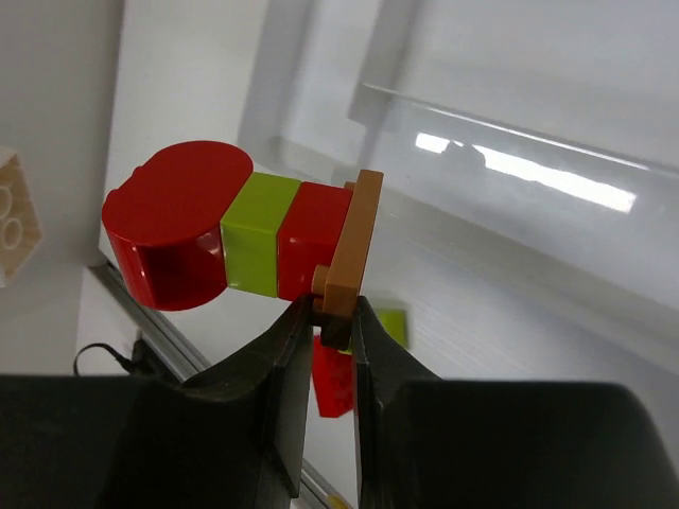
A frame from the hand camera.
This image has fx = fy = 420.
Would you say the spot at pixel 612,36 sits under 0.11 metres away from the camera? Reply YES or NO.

NO

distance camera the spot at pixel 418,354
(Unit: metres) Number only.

0.30

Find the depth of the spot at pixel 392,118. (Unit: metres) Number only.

0.29

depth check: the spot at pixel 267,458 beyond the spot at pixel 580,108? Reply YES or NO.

NO

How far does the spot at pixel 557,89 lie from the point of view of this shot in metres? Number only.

0.23

